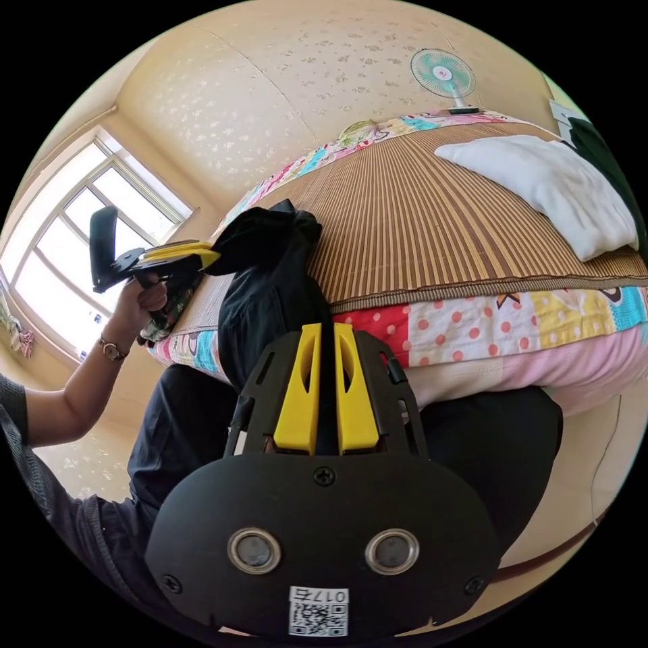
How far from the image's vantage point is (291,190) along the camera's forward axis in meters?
0.664

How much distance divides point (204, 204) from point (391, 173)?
2250mm

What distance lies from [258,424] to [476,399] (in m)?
0.169

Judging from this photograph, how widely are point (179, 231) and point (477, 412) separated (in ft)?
7.602

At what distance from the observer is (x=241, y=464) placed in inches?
1.78

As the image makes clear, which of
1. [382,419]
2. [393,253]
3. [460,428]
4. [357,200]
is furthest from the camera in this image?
[357,200]

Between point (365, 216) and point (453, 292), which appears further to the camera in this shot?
point (365, 216)

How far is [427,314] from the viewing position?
151mm

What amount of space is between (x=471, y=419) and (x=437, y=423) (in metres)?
0.032

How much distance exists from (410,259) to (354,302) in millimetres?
78

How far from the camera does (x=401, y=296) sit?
0.546 feet

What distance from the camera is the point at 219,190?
153.5 cm

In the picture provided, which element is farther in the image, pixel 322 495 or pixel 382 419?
pixel 382 419

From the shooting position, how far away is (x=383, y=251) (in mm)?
209

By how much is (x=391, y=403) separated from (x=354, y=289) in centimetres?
15.1

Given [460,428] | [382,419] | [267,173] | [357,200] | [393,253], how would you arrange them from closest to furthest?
[382,419], [460,428], [393,253], [357,200], [267,173]

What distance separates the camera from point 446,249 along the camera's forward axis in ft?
0.545

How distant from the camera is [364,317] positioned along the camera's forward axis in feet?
0.605

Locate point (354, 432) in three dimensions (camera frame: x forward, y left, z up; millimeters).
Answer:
(61, -10, -36)

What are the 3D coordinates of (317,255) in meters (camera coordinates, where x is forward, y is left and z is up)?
(0.276, 0.011, 0.115)

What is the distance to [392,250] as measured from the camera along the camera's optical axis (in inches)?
7.94

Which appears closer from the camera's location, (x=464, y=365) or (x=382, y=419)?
(x=382, y=419)

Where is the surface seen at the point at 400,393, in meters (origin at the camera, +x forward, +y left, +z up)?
(0.074, -0.032, -0.026)
